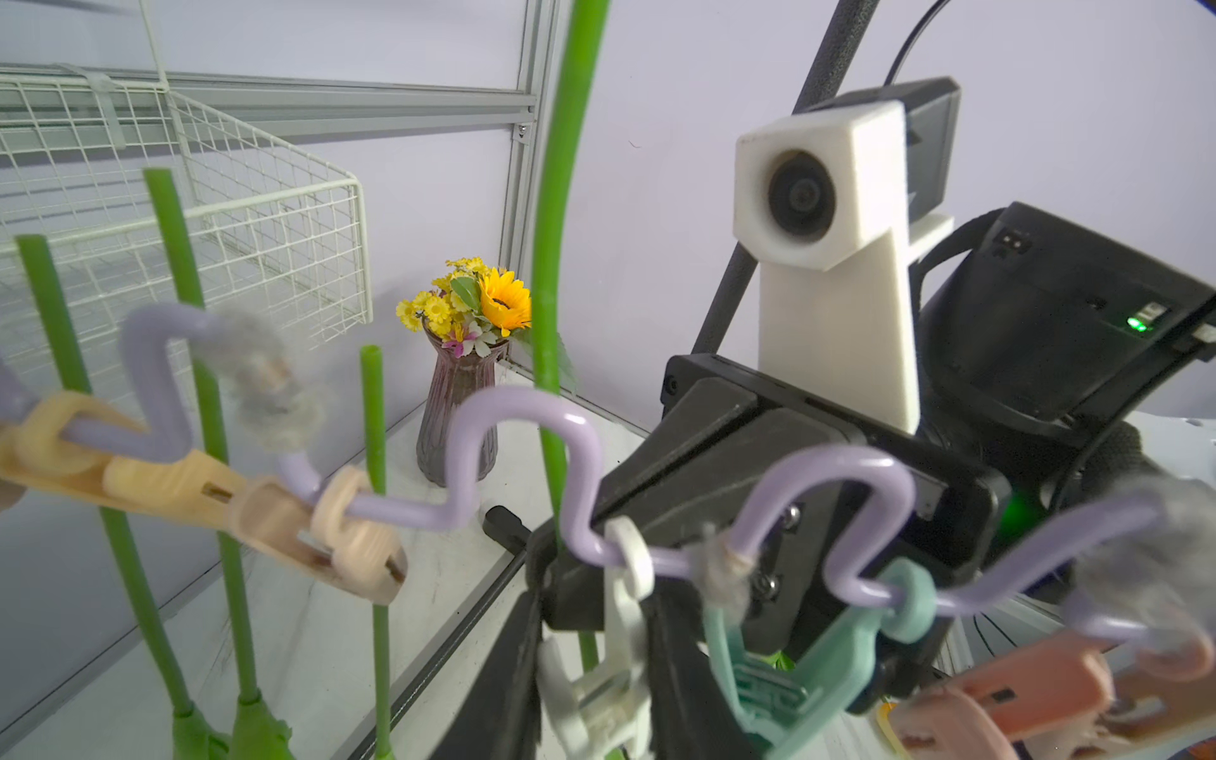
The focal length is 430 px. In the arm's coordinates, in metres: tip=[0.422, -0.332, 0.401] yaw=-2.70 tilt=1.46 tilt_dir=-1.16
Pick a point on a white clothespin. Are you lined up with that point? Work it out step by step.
White clothespin: at (597, 708)
Where the gripper would land if it went straight down: (598, 616)
Gap right in the image: about -0.001 m
Gap up in the image: about -0.017 m
Image right, in the arm's axes = (cos(yaw), sin(yaw)) = (cos(-2.70), sin(-2.70)) = (-0.904, -0.427)
Image up, in the arm's axes = (-sin(yaw), cos(yaw)) = (0.427, -0.904)
Move = gap right * image right + gap up * image up = -0.001 * (-0.904, -0.427) + (-0.017) * (0.427, -0.904) = (-0.006, 0.016) m
New position = tip + move = (0.422, -0.332) + (-0.006, 0.016) = (0.416, -0.316) m
Distance to move = sqrt((-0.006)^2 + 0.016^2) = 0.017 m
Lined up (within 0.02 m)? 0.017 < 0.02, so yes
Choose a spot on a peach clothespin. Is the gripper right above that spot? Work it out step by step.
Peach clothespin: at (356, 558)
Where the gripper would land if it went straight down: (598, 616)
Gap right in the image: about -0.050 m
Gap up in the image: about -0.003 m
Image right, in the arm's axes = (cos(yaw), sin(yaw)) = (cos(-2.70), sin(-2.70)) = (-0.904, -0.427)
Image up, in the arm's axes = (-sin(yaw), cos(yaw)) = (0.427, -0.904)
Move = gap right * image right + gap up * image up = -0.050 * (-0.904, -0.427) + (-0.003) * (0.427, -0.904) = (0.044, 0.024) m
New position = tip + move = (0.422, -0.332) + (0.044, 0.024) = (0.466, -0.308) m
Distance to move = sqrt(0.044^2 + 0.024^2) = 0.050 m
Lined up (within 0.02 m)? 0.050 >= 0.02, so no
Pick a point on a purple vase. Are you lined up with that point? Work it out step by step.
Purple vase: at (462, 375)
Where the gripper would land if it went straight down: (598, 616)
Gap right in the image: about -0.109 m
Gap up in the image: about 0.347 m
Image right, in the arm's axes = (cos(yaw), sin(yaw)) = (cos(-2.70), sin(-2.70)) = (-0.904, -0.427)
Image up, in the arm's axes = (-sin(yaw), cos(yaw)) = (0.427, -0.904)
Move = gap right * image right + gap up * image up = -0.109 * (-0.904, -0.427) + 0.347 * (0.427, -0.904) = (0.247, -0.267) m
New position = tip + move = (0.422, -0.332) + (0.247, -0.267) = (0.669, -0.599) m
Distance to move = sqrt(0.247^2 + (-0.267)^2) = 0.364 m
Lined up (within 0.02 m)? 0.364 >= 0.02, so no
